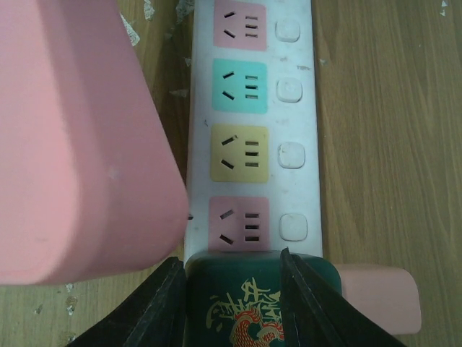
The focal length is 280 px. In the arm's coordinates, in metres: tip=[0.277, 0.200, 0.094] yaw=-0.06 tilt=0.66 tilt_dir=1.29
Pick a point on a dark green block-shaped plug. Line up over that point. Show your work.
Dark green block-shaped plug: pixel (235, 289)
Going straight down, the gripper lands at: (233, 271)
Error right in the picture ≈ 0.000 m
Error up in the picture ≈ -0.006 m
Picture right, in the arm's axes = (cos(yaw), sin(yaw)) = (cos(-0.06), sin(-0.06)) = (0.998, -0.060)
Picture up, in the arm's axes = (-sin(yaw), cos(yaw)) = (0.060, 0.998)
Move = error right · picture right + error up · picture up = 0.000 · (0.998, -0.060) + (-0.006) · (0.060, 0.998) = (0.000, -0.006) m
New position = tip + move = (0.277, 0.200) + (0.000, -0.006) = (0.277, 0.194) m
Length of the move = √(0.000² + (-0.006)²) = 0.006 m
Lined up before the move (within 0.02 m)? 0.006 < 0.02, so yes
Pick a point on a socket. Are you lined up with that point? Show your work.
Socket: pixel (249, 163)
Going straight down, the gripper lands at: (233, 271)
Error right in the picture ≈ 0.019 m
Error up in the picture ≈ 0.051 m
Picture right, in the arm's axes = (cos(yaw), sin(yaw)) = (cos(-0.06), sin(-0.06)) = (0.998, -0.060)
Picture up, in the arm's axes = (-sin(yaw), cos(yaw)) = (0.060, 0.998)
Move = error right · picture right + error up · picture up = 0.019 · (0.998, -0.060) + 0.051 · (0.060, 0.998) = (0.022, 0.050) m
New position = tip + move = (0.277, 0.200) + (0.022, 0.050) = (0.299, 0.250) m
Length of the move = √(0.022² + 0.050²) = 0.055 m
Lined up (within 0.02 m)? 0.055 ≥ 0.02, so no
